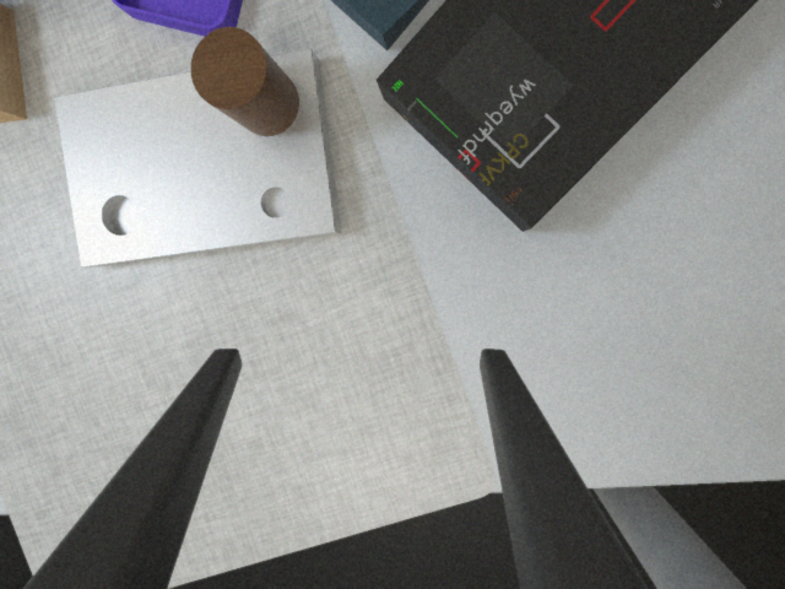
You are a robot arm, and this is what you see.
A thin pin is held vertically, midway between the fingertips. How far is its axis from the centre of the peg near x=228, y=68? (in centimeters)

14.0

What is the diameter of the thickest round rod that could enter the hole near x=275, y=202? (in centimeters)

1.8

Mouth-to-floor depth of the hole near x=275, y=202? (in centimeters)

0.6

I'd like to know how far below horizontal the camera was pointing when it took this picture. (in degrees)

82

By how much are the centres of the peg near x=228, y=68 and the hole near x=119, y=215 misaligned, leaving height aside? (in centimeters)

11.2

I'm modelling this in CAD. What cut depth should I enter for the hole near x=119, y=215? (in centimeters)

0.8

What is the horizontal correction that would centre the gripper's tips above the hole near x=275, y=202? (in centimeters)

9.6

